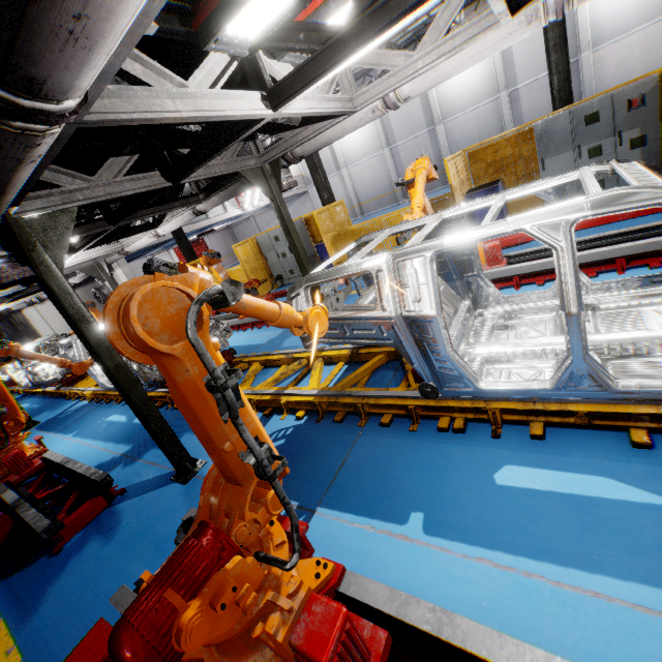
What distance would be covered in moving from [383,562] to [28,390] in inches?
657

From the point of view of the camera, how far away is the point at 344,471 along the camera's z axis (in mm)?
3350

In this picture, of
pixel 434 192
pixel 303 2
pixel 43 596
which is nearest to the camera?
pixel 303 2

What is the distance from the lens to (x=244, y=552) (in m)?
1.99

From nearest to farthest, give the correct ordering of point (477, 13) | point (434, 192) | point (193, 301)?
point (193, 301) < point (477, 13) < point (434, 192)

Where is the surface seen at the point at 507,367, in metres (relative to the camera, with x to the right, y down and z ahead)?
(1.76, 0.37, 3.30)

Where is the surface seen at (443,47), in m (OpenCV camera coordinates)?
(1.37, -3.46, 4.04)

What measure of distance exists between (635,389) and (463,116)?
25.3 meters

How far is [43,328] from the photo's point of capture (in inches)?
668

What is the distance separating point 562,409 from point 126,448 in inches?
250

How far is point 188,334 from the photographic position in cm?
138

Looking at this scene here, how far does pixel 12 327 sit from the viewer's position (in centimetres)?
1898

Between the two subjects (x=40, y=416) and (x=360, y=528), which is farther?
(x=40, y=416)

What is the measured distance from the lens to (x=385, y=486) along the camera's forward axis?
300 cm

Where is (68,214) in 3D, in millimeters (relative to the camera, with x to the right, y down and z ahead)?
(-2850, -1265, 3598)

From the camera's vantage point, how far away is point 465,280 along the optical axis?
13.7 feet

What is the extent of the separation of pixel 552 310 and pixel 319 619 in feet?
12.4

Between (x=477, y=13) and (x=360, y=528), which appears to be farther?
(x=477, y=13)

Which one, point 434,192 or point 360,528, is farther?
point 434,192

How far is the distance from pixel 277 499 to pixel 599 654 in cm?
177

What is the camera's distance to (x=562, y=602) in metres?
1.86

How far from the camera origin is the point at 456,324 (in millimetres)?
3867

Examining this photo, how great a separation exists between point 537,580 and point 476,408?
1531 mm
